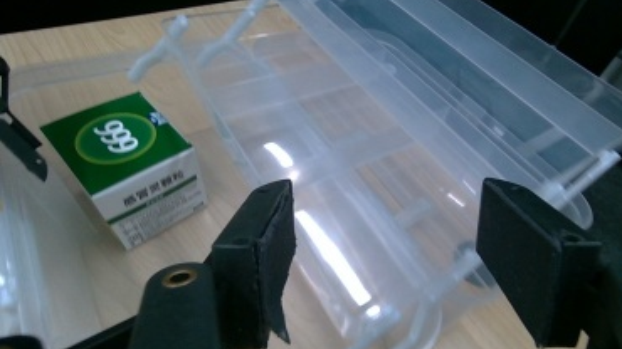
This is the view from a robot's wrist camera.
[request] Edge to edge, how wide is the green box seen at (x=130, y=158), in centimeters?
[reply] About 7.5 centimeters.
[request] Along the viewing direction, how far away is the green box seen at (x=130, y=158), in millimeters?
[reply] About 264 millimeters.
